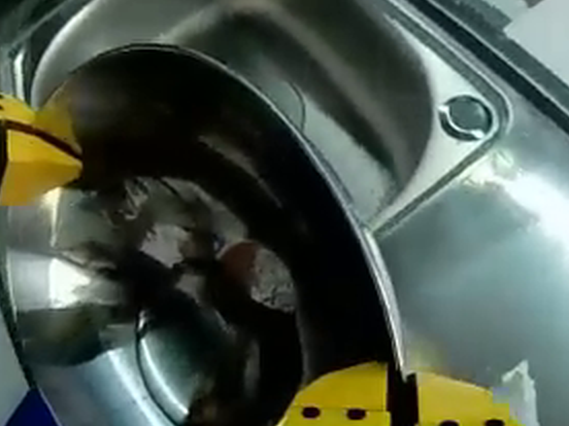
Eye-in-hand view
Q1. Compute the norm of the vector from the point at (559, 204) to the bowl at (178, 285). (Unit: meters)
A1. ~0.231 metres

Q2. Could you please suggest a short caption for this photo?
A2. Yellow gripper at a kitchen sink

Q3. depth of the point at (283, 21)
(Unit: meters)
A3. ~0.494 metres

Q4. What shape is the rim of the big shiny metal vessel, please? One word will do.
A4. Round

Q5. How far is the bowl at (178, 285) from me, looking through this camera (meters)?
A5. ~0.188 metres

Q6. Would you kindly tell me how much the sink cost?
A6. Sorry, the photo can't show that.

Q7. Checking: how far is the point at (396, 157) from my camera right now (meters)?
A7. ~0.412 metres

